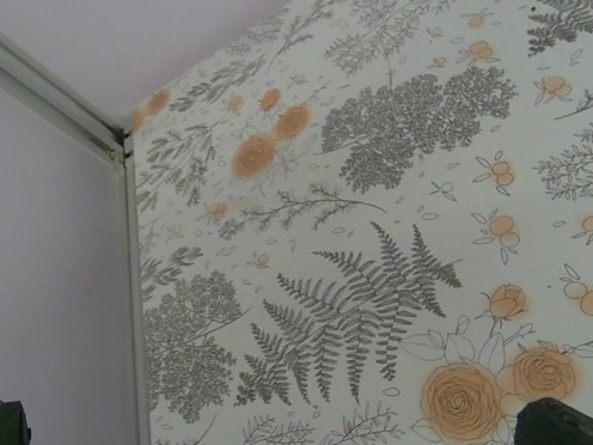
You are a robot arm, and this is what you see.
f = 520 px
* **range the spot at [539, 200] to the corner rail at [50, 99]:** 430 mm
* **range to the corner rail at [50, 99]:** 485 mm
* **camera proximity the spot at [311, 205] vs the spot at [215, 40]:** The spot at [311, 205]
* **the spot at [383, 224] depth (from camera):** 331 mm
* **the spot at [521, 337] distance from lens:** 264 mm
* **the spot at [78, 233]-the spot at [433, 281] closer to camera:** The spot at [433, 281]
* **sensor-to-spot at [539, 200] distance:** 291 mm
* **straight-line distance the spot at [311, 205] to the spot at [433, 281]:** 104 mm
